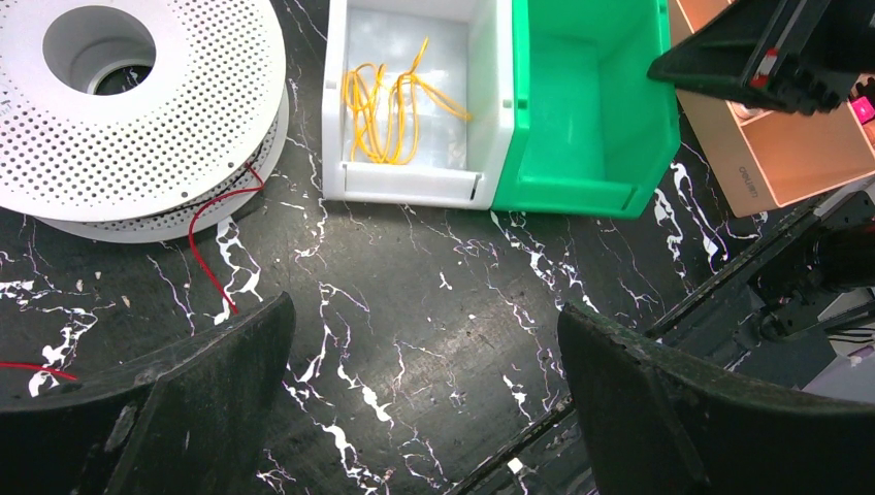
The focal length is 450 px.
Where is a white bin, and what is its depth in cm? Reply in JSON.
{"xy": [378, 28], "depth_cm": 36.6}
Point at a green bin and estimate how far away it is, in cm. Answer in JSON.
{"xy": [596, 136], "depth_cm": 38.1}
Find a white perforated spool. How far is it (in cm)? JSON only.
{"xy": [110, 157], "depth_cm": 24.2}
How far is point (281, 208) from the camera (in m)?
0.324
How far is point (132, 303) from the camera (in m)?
0.289
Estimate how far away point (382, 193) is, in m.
0.321
